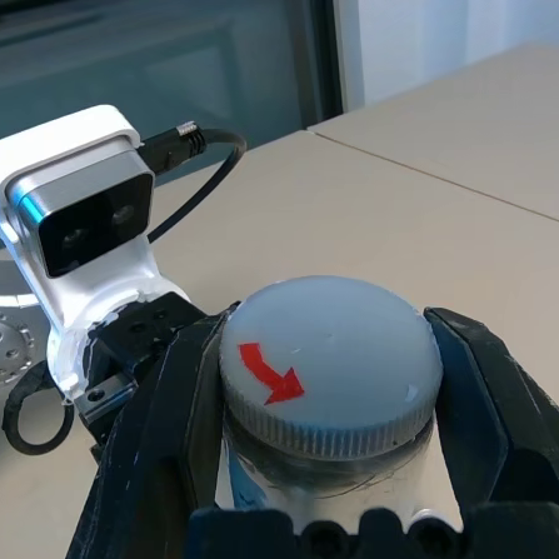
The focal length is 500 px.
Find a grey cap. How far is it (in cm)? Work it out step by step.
Location: (332, 362)
Edge pixels: (221, 368), (442, 368)
Apparent span = 442 - 221 = 221 px
Real span ≈ 4.7 cm
Distance = focal length · real span / apparent span = 500 · 4.7 / 221 = 10.6 cm
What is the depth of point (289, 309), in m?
0.119
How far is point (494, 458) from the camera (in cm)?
8.4
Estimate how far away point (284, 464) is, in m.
0.100
